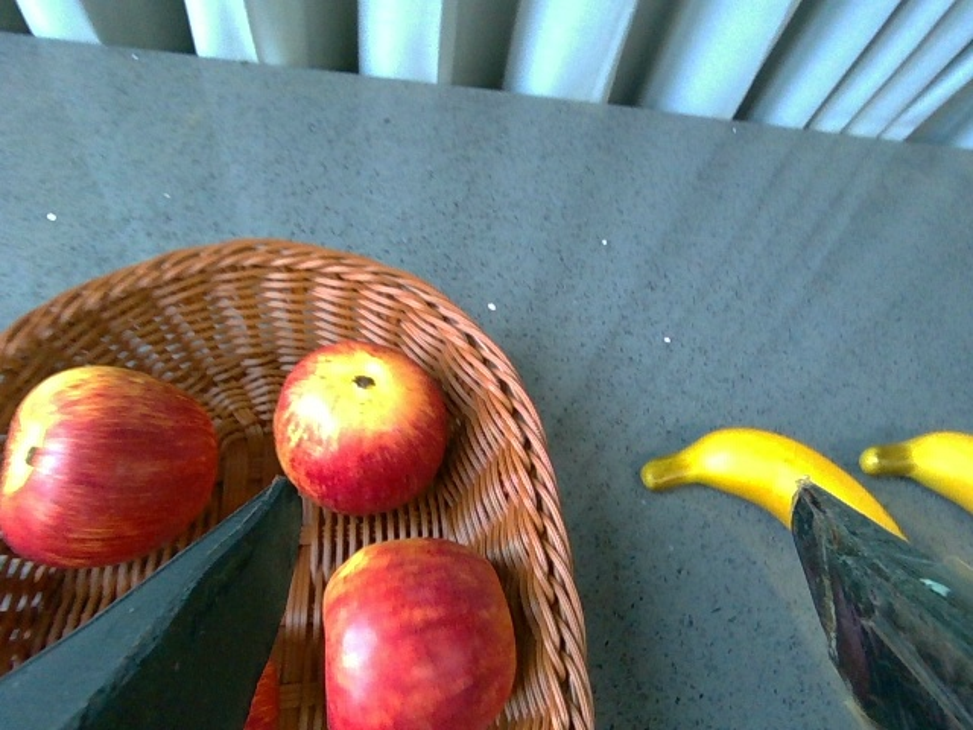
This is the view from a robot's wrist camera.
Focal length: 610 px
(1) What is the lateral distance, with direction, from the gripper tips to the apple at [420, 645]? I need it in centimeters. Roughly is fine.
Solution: 3 centimeters left
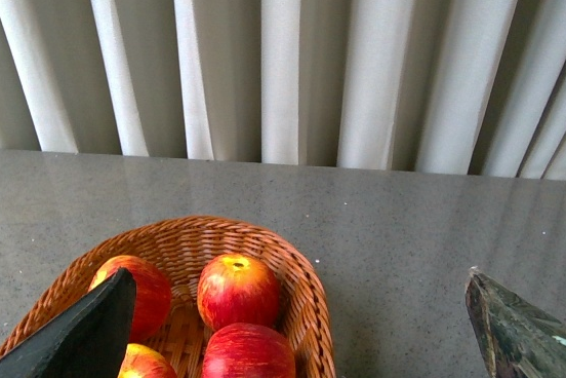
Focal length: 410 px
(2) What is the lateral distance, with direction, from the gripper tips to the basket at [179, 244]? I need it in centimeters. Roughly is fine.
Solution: 9 centimeters left
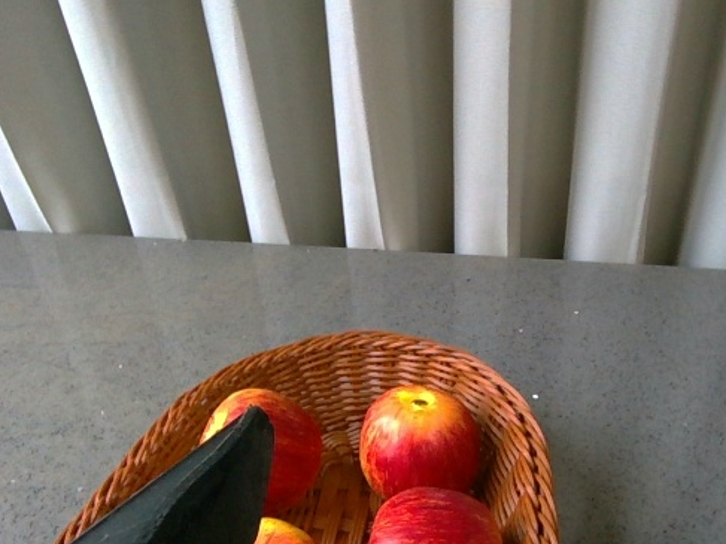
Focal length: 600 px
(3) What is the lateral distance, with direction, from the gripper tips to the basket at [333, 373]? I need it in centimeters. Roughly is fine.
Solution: 10 centimeters left
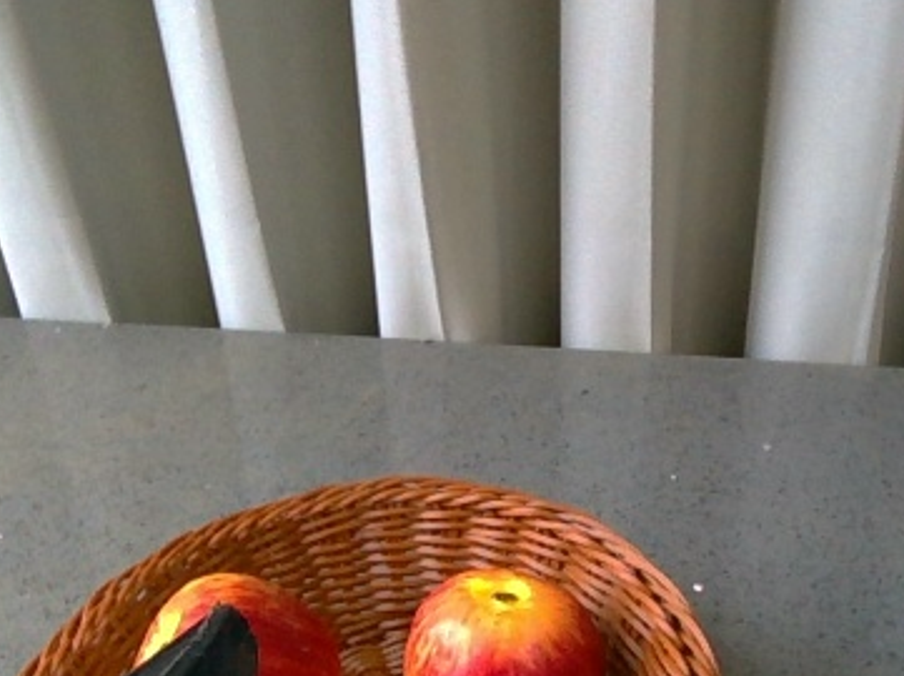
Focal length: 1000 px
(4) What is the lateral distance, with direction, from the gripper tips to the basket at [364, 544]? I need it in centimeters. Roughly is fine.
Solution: 9 centimeters left
